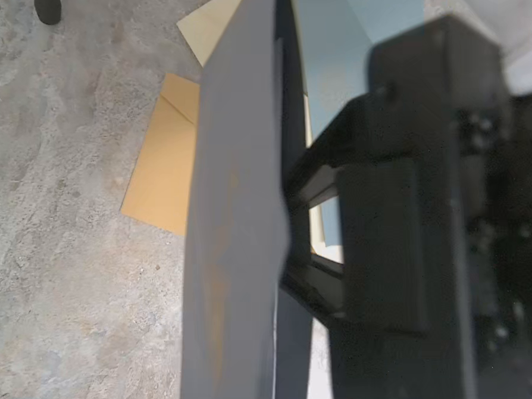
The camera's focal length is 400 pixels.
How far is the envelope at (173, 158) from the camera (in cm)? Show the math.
Physical size ~ 10.6 cm
Edge pixels: (151, 224), (198, 84)
Size in pixels = sqrt((198 - 151)**2 + (224 - 84)**2) = 148 px
Distance from the camera = focal length * physical size / size in pixels = 400 * 10.6 / 148 = 28.6 cm
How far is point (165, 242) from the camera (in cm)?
30.4
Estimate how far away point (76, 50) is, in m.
0.300
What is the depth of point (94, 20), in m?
0.302
